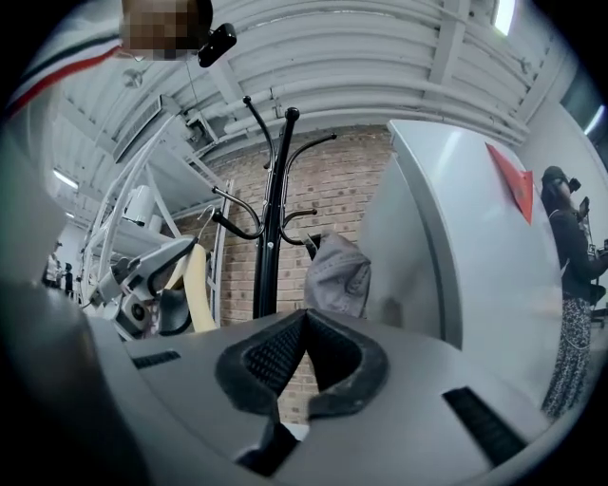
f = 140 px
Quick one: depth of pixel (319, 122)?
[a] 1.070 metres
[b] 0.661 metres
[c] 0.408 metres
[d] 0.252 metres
a
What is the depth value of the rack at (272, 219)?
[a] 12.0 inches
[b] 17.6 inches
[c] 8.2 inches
a
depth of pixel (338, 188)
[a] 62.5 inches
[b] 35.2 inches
b
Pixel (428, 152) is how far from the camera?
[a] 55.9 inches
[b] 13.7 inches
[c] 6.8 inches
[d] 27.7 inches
c
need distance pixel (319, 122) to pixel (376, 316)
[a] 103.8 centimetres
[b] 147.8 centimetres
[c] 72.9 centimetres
b
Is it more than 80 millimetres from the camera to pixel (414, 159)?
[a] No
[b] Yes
b
